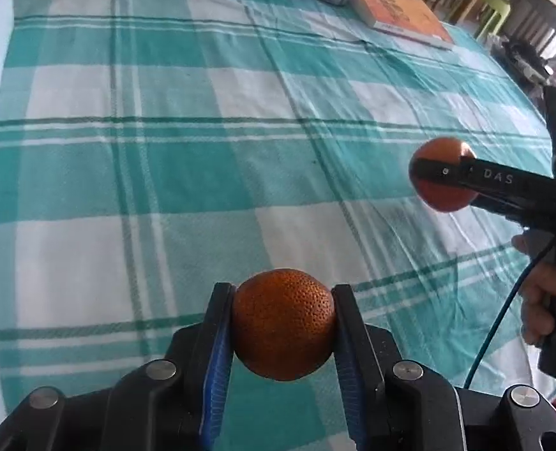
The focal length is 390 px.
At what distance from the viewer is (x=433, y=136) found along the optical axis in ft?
1.505

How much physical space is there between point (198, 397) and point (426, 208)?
34.7 cm

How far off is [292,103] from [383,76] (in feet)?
0.607

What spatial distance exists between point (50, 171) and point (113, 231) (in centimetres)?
7.1

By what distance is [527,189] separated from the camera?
226mm

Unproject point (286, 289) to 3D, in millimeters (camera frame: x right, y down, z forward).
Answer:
(2, 18, 110)

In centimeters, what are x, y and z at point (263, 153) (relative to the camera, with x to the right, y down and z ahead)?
(-1.2, -6.3, 33.9)

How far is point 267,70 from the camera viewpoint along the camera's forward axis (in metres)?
0.411

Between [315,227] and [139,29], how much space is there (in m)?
0.294

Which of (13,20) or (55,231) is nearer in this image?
(55,231)

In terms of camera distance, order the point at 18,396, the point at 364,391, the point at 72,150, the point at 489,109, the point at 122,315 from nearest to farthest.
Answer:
the point at 364,391
the point at 18,396
the point at 122,315
the point at 72,150
the point at 489,109

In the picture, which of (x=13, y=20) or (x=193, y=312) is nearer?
(x=193, y=312)

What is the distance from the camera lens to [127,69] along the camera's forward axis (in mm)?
339

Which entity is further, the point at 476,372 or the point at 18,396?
the point at 476,372

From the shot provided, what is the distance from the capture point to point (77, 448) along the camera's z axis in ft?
0.218

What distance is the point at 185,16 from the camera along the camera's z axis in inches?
16.58

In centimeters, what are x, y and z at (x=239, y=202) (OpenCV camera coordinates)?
(-2.9, -1.8, 30.2)

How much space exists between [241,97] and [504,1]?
7.655ft

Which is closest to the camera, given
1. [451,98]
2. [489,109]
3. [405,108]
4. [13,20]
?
[13,20]

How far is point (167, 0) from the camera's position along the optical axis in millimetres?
430

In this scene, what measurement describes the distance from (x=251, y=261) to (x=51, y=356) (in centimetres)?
15.1

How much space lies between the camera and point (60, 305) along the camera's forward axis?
21.3 centimetres

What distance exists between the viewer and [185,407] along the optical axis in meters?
0.075
